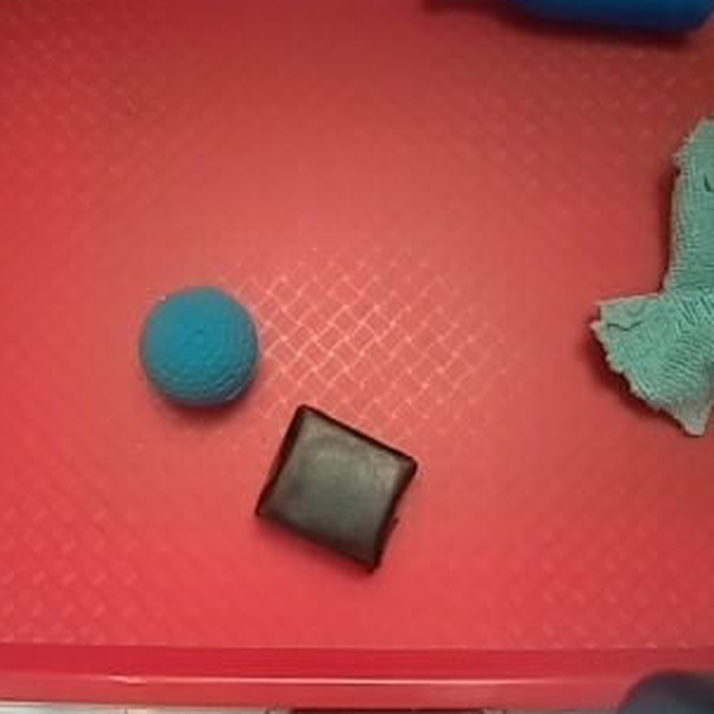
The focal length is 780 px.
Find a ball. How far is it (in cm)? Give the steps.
Location: (199, 343)
Edge pixels: (198, 287), (198, 405)
Size in pixels = 405 − 287 = 118 px
True size ≈ 4.1 cm
Distance = focal length × true size / size in pixels = 780 × 4.1 / 118 = 27.1 cm
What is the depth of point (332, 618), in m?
0.29
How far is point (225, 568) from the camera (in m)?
0.29
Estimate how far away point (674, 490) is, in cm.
29.0
